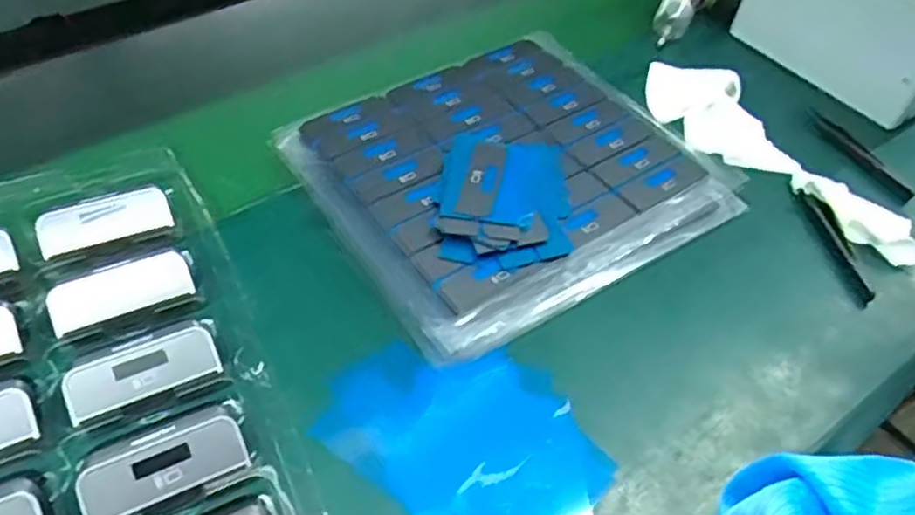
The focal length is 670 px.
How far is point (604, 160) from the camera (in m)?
0.47
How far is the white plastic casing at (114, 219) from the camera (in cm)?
42.1
